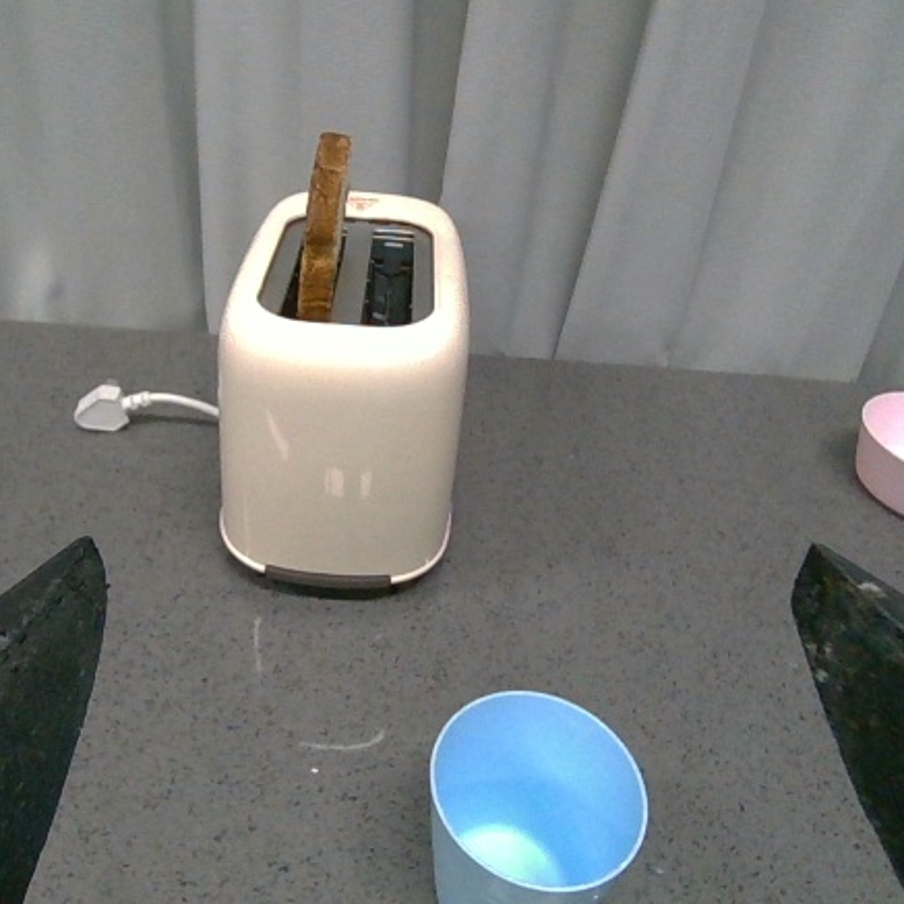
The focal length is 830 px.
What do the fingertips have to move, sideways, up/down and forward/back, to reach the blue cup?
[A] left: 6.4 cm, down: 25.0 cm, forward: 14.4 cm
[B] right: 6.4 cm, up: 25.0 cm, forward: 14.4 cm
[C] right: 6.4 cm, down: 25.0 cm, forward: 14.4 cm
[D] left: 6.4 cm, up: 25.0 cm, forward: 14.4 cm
C
